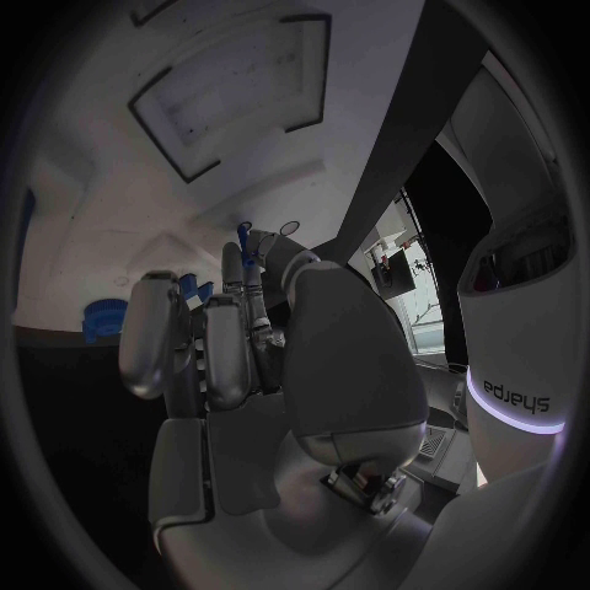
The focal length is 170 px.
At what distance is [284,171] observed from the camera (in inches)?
4.12

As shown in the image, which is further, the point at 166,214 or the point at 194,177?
the point at 166,214

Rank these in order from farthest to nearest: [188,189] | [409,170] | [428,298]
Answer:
[428,298] → [409,170] → [188,189]

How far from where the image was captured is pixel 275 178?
0.346 feet

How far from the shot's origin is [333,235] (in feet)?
0.847

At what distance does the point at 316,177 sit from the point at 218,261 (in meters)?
0.120

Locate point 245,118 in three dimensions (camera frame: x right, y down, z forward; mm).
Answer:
(-18, -55, 49)

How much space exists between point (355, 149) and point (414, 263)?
369.8 centimetres

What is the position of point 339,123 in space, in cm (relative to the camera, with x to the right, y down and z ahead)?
(3.1, -8.8, 8.2)

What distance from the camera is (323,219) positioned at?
0.194 metres

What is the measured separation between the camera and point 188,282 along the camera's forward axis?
5.91 inches

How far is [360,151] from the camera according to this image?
0.111 m

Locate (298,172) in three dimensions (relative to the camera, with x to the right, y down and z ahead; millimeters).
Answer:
(5, -70, 107)

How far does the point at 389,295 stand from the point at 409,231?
1.290m

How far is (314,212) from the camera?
0.165 m

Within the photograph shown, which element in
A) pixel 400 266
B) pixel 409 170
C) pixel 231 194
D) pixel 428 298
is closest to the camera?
pixel 231 194

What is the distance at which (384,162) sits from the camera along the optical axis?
13.4 centimetres

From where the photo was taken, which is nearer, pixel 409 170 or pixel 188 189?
pixel 188 189

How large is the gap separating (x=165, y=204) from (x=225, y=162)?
44 mm

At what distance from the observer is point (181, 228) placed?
0.341 feet

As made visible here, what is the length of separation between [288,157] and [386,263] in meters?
1.820

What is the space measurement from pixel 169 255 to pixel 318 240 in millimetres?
202

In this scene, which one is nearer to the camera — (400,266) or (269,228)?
(269,228)
